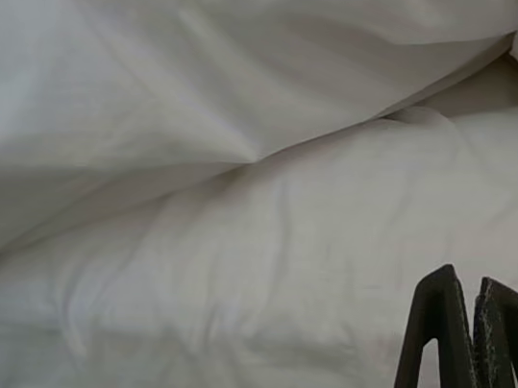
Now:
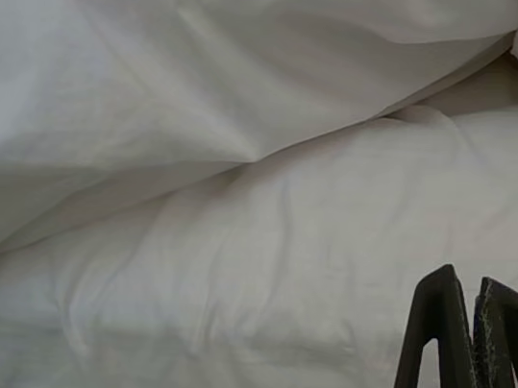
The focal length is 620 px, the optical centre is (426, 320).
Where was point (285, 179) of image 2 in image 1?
[284, 180]
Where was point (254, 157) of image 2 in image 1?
[253, 158]
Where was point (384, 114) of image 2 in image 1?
[383, 115]
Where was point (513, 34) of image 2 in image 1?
[512, 35]
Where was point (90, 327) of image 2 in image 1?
[89, 328]
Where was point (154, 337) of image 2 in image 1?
[152, 339]
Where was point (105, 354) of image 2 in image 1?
[103, 356]
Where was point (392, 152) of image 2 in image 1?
[391, 153]
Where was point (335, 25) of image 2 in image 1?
[335, 26]
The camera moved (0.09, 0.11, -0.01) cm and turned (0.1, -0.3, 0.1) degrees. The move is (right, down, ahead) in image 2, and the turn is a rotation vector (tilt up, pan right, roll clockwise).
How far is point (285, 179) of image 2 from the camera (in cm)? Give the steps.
Match in image 1: (284, 180)
Lens distortion: small
With the camera's turn undone = (284, 180) rotated by (-0.1, 0.3, -0.1) degrees = (287, 182)
Shift in y = 182 - 179 = 3 px, too small to triangulate
Depth by eye ≈ 29.6 cm
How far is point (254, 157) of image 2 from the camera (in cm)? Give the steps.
Match in image 1: (253, 158)
Lens distortion: small
With the camera's turn undone = (253, 158) rotated by (-0.1, 0.3, -0.1) degrees = (256, 160)
Shift in y = 160 - 157 = 3 px, too small to triangulate
Depth by eye ≈ 28.7 cm
